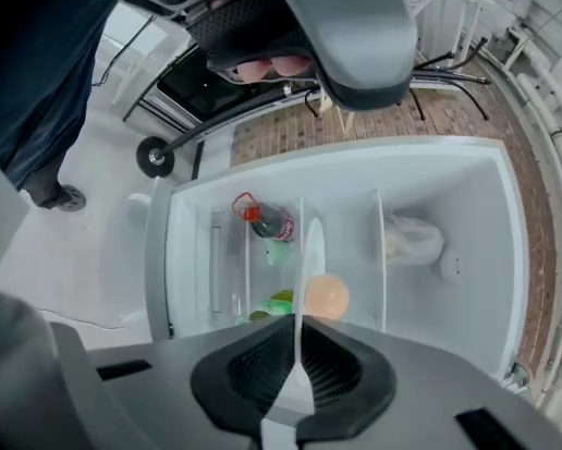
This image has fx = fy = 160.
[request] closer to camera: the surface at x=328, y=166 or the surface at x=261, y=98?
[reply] The surface at x=328, y=166
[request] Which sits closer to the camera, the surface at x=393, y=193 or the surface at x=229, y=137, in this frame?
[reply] The surface at x=393, y=193
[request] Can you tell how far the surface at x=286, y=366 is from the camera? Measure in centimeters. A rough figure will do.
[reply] Roughly 9 cm
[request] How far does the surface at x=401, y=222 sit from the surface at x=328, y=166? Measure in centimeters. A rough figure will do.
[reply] Roughly 33 cm
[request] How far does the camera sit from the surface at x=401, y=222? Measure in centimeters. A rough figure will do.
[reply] Roughly 43 cm
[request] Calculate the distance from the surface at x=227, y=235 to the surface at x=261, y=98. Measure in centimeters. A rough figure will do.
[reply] Roughly 59 cm
